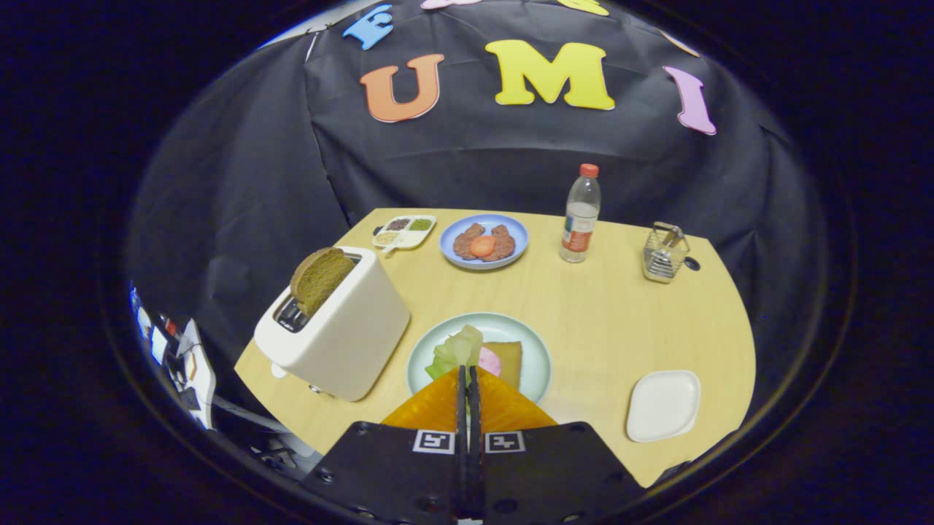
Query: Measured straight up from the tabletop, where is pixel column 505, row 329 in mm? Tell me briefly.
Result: It's 18 mm up.
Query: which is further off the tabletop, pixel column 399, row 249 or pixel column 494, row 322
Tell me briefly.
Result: Pixel column 494, row 322 is higher.
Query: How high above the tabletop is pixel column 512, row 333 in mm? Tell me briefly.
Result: It's 18 mm up.
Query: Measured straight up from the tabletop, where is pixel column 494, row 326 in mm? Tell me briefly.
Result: It's 16 mm up.
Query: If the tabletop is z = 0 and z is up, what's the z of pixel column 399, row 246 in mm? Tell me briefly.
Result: Its height is 18 mm.
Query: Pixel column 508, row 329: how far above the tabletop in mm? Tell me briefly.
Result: Its height is 19 mm.
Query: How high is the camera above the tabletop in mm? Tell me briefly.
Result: It's 338 mm up.
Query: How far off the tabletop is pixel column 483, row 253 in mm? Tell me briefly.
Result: Its height is 22 mm.
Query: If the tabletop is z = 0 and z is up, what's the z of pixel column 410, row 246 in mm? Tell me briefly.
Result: Its height is 16 mm.
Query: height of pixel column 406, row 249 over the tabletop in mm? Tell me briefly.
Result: Its height is 0 mm.
